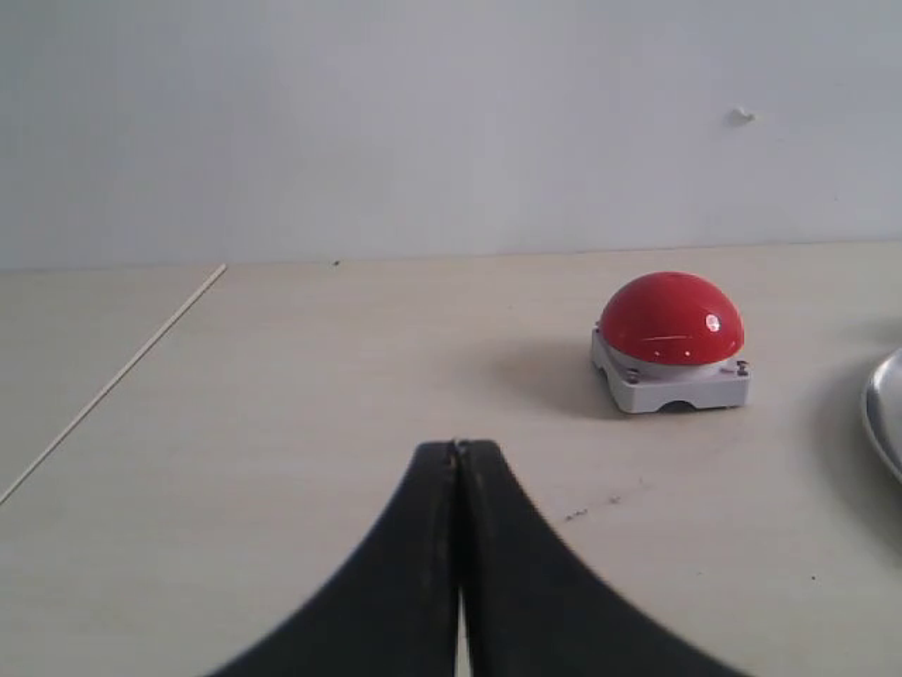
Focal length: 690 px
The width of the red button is 8.8 cm.
